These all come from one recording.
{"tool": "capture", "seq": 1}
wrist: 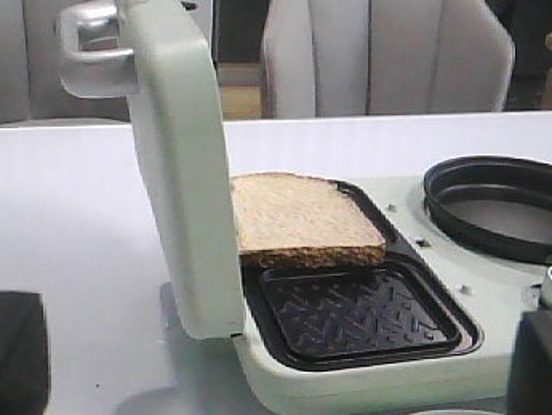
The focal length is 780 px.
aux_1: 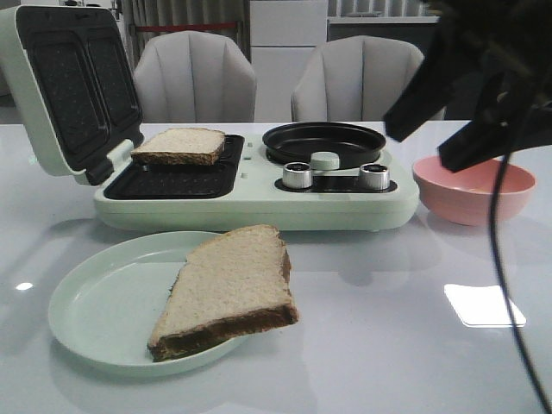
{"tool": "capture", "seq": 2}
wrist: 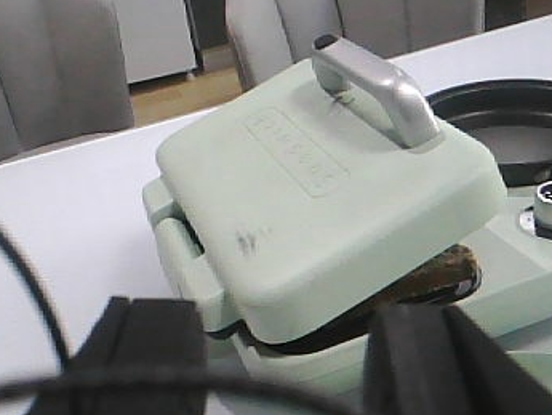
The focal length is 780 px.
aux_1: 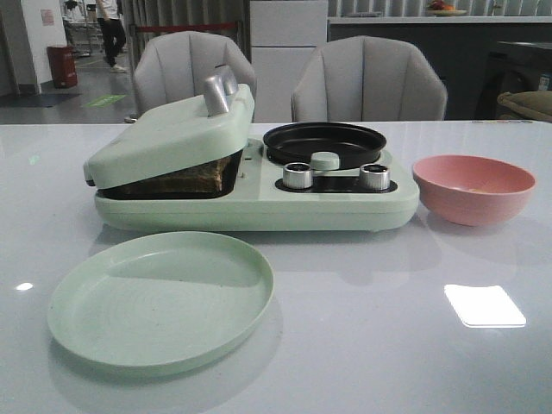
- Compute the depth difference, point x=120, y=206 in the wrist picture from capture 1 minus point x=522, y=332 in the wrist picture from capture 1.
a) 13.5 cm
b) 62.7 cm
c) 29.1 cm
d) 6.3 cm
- b
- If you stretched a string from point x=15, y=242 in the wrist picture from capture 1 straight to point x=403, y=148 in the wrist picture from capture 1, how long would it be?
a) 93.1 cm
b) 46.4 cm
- b
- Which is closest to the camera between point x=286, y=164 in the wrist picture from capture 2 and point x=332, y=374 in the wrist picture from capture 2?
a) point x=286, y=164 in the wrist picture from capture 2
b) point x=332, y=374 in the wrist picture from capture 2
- b
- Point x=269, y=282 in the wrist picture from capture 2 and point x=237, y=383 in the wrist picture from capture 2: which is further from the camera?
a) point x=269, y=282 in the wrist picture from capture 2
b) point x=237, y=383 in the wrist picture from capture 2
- a
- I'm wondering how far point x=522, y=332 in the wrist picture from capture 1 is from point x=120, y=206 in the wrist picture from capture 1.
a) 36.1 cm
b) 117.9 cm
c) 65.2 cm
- c
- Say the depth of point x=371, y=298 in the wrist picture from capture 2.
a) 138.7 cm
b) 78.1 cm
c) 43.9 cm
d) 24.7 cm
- c
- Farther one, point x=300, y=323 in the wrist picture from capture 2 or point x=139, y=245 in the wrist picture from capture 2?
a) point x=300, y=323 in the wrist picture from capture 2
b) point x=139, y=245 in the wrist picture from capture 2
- b
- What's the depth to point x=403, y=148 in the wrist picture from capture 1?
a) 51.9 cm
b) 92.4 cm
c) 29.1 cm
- b
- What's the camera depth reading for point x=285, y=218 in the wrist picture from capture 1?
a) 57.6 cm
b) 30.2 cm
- a
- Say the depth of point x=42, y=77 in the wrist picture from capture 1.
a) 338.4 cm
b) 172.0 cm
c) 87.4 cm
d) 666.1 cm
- b
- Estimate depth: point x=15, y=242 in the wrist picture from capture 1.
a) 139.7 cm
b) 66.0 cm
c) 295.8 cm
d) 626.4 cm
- b
